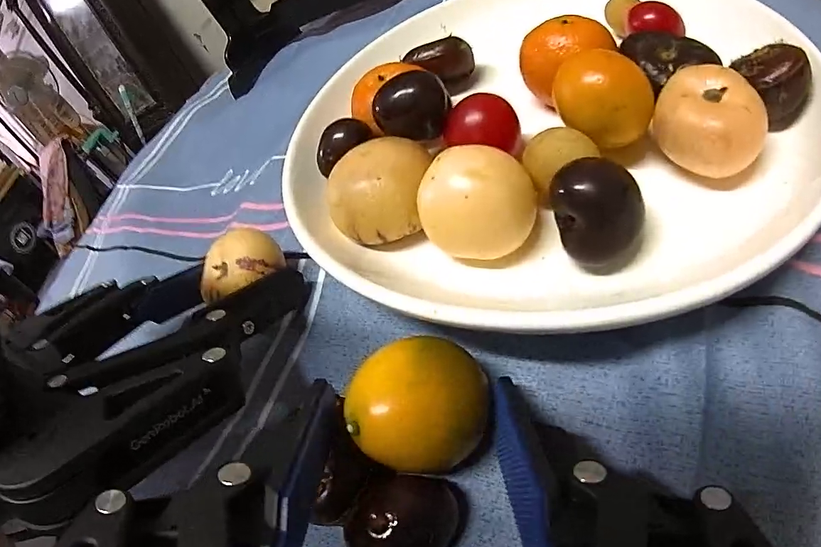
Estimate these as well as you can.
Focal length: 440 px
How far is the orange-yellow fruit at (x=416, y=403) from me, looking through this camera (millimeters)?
That's 102 millimeters.
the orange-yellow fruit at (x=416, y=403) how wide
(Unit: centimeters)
My estimate is 4 centimeters.
